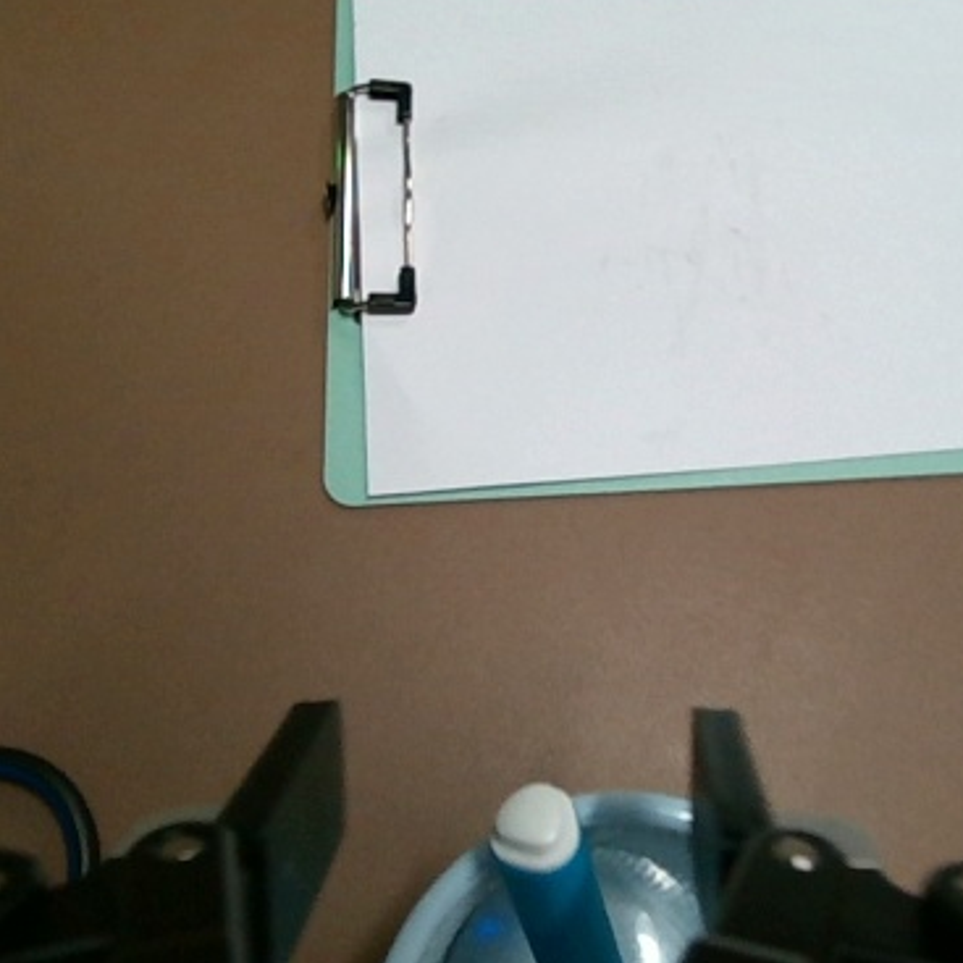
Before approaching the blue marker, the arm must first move 0.1 inches right and 0.3 inches down.
